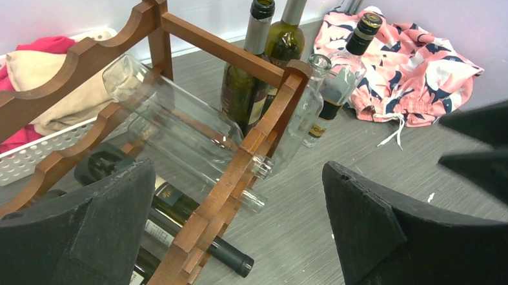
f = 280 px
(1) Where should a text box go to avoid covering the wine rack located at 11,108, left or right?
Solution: right
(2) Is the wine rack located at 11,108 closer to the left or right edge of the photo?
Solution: left
